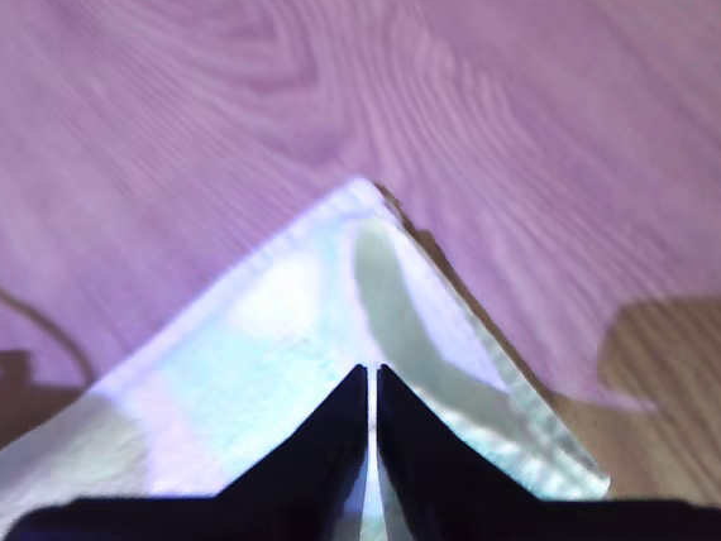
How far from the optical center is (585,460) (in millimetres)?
158

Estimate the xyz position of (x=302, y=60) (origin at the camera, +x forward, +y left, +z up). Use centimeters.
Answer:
(20.1, 2.0, 7.4)

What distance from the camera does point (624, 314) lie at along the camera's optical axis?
0.532 ft

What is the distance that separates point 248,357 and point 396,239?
60mm

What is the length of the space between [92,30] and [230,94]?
0.069 meters

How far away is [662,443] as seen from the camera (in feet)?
0.507

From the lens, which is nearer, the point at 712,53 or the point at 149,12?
the point at 712,53

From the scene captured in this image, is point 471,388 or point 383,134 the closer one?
point 471,388

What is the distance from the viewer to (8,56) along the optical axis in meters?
0.234

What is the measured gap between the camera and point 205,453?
0.180m

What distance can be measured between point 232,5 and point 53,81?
3.08 inches

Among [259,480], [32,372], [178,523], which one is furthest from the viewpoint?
[32,372]

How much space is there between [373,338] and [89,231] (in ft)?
0.375

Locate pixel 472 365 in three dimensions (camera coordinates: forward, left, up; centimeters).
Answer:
(16.9, -3.3, -2.8)

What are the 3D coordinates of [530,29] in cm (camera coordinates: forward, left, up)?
(18.3, -5.4, 7.7)

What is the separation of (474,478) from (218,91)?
171 millimetres

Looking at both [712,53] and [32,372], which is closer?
[712,53]

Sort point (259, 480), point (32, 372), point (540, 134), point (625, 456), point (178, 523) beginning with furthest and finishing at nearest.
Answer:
point (32, 372) > point (540, 134) > point (625, 456) > point (259, 480) > point (178, 523)

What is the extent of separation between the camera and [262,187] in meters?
0.197

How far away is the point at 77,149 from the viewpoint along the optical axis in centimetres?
21.8

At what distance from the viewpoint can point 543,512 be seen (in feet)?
0.182

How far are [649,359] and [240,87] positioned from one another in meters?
0.159

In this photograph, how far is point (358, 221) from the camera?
0.183 m
